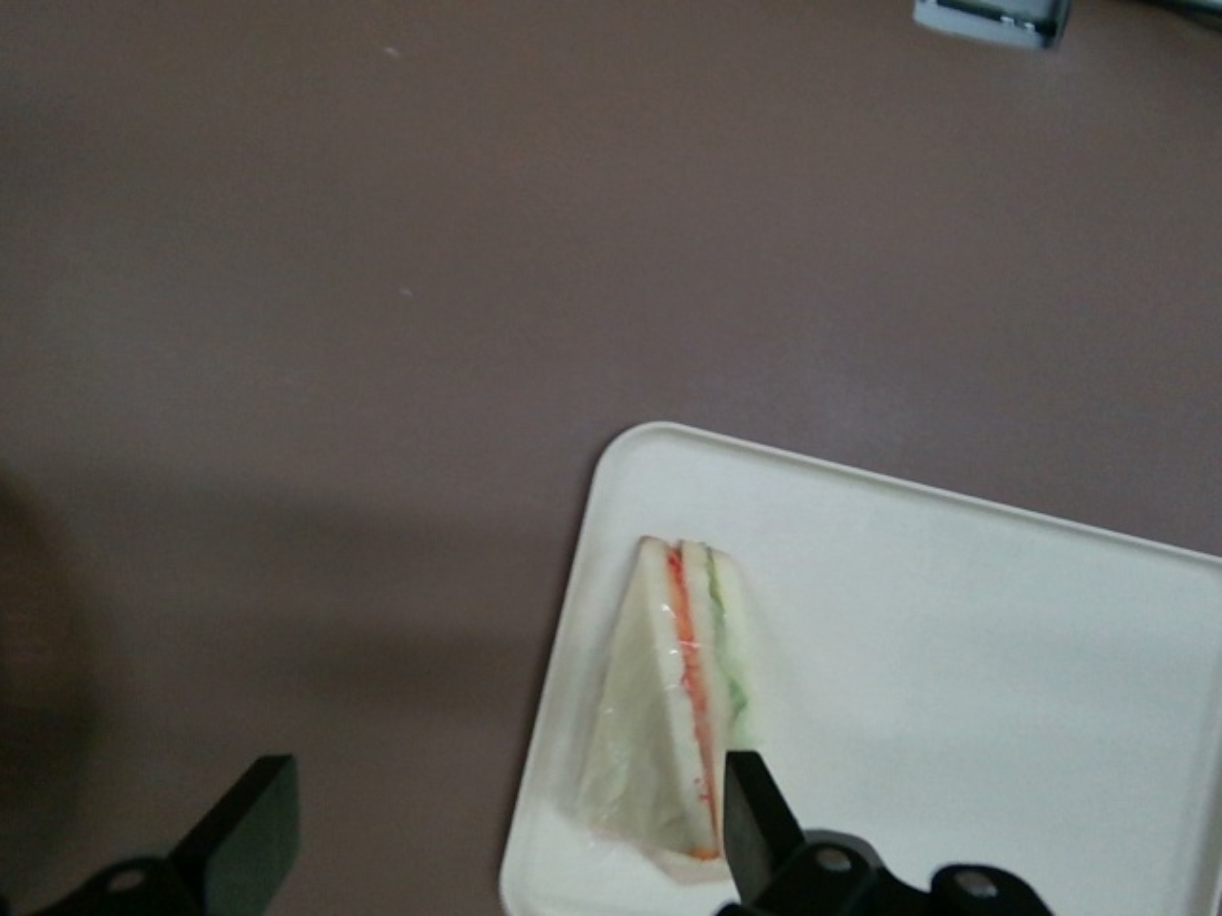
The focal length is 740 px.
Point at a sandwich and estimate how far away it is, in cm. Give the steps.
Position in the image: (678, 708)
Endpoints: (646, 856), (690, 543)
Size in the image = √((690 - 646)² + (856 - 543)²) = 316 px
Real size ≈ 15.8 cm
Distance from the camera = focal length · real size / size in the image = 740 · 15.8 / 316 = 37.0 cm
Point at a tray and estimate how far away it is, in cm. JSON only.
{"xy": [955, 651], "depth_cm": 38.4}
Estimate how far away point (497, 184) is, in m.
0.368
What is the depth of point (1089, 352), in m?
0.394
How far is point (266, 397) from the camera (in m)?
0.358
